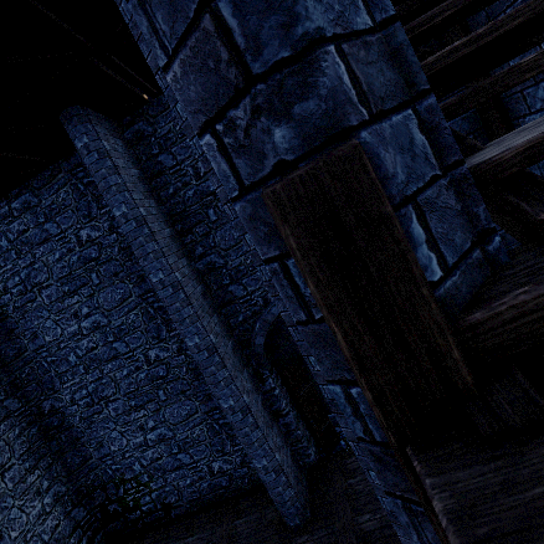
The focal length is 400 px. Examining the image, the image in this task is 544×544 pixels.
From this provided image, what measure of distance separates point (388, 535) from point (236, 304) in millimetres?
5477

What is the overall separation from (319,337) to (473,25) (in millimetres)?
3483

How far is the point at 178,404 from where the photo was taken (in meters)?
10.3

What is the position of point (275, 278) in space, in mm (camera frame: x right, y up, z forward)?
(4, -18, 1074)

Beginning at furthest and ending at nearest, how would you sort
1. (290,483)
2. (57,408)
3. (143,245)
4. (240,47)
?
(57,408) → (290,483) → (143,245) → (240,47)

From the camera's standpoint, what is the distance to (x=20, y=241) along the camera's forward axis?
9.68 meters

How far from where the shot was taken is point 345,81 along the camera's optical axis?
0.85 metres

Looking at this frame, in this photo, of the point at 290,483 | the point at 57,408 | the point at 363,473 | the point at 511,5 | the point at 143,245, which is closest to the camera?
the point at 511,5

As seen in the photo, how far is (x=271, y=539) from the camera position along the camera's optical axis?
878cm

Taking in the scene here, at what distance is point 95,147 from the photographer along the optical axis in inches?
292

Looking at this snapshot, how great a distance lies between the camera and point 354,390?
1066 millimetres

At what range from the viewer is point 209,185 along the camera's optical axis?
30.3ft

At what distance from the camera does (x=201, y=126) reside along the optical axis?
0.99 meters

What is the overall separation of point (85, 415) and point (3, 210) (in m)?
5.90

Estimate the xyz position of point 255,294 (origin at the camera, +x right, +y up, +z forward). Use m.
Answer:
(-0.44, -0.56, 9.65)

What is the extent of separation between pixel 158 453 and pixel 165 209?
21.7ft

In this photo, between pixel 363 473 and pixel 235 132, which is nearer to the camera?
pixel 235 132

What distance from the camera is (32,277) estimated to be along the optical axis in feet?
32.3

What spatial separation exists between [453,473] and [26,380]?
12.1m

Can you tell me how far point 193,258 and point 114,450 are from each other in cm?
589

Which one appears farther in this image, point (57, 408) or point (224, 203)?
point (57, 408)

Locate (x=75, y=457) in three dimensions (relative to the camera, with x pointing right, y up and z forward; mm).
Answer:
(-5535, -5209, 10639)

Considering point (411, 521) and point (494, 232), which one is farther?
point (411, 521)
